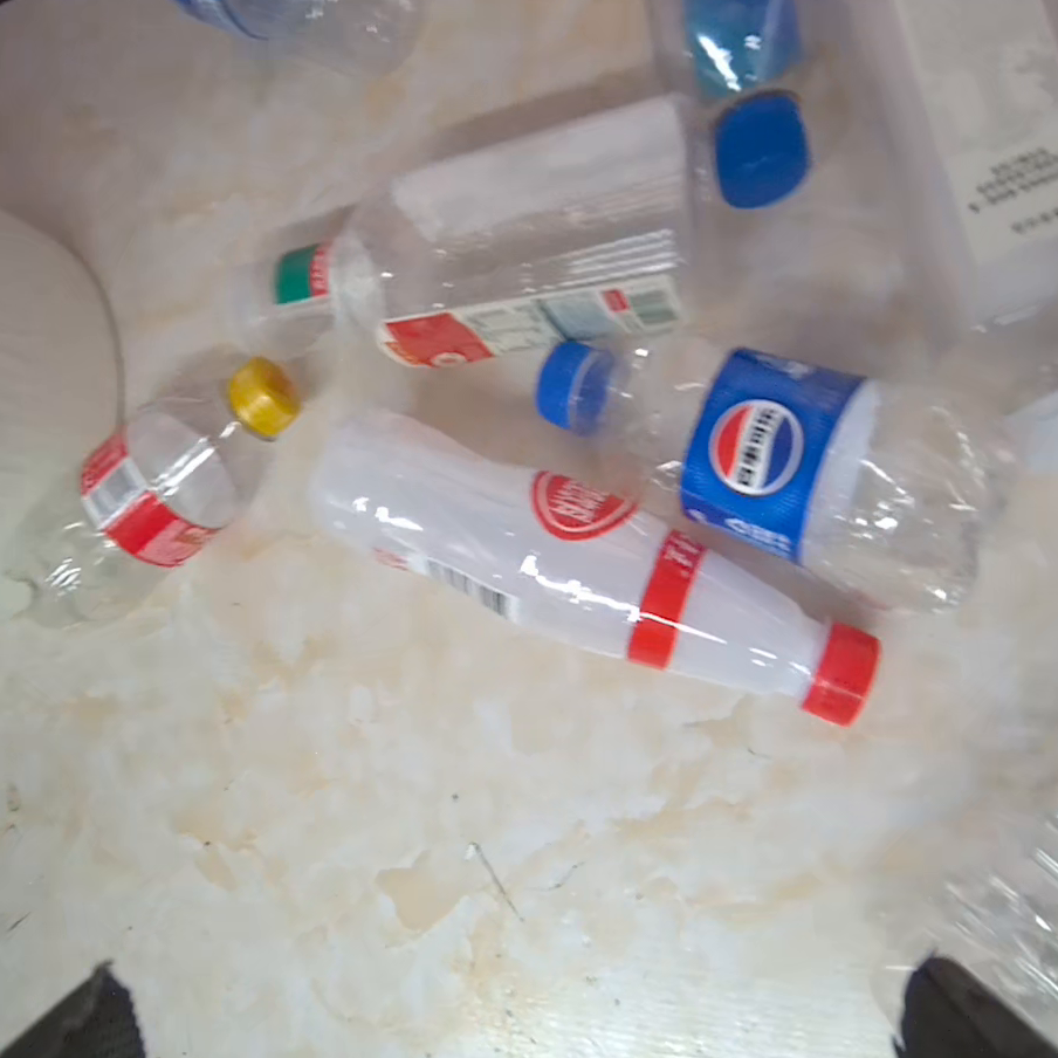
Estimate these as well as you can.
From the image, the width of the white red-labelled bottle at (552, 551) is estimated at 0.050 meters.
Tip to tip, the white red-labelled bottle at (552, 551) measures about 0.203 meters.
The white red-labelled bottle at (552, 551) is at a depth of 0.265 meters.
